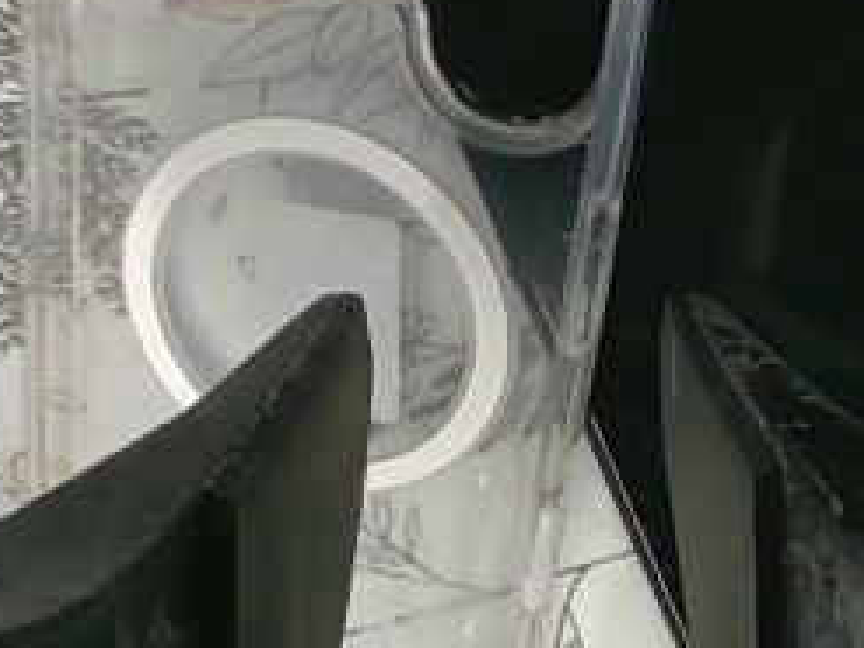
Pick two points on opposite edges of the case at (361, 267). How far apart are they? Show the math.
Actual span ≈ 8.1 cm
Edge pixels: (28, 216), (599, 304)
Span in the image = √((599 − 28)² + (304 − 216)²) = 578 px
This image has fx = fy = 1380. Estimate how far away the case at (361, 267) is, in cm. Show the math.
Depth = focal length × actual span ÷ span in the image = 1380 × 8.1 ÷ 578 = 19.3 cm
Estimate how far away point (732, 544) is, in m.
0.098
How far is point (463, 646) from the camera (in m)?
0.202
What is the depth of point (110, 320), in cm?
19.5
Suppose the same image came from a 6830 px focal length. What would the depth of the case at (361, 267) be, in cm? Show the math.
Depth = focal length × actual span ÷ span in the image = 6830 × 8.1 ÷ 578 = 95.7 cm
